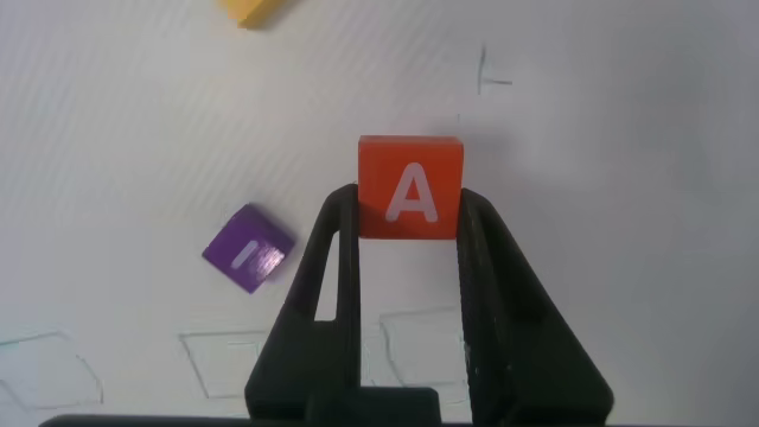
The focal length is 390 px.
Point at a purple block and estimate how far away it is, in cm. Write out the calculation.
Position in the image: (249, 248)
Edge pixels: (226, 274), (271, 222)
Size in the image = √((271 - 226)² + (274 - 222)²) = 69 px
Physical size ≈ 3.2 cm
Distance from the camera = focal length × physical size / size in the image = 390 × 3.2 / 69 = 18.1 cm
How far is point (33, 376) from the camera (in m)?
0.23
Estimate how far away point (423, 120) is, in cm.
16.7
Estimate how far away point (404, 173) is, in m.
0.11
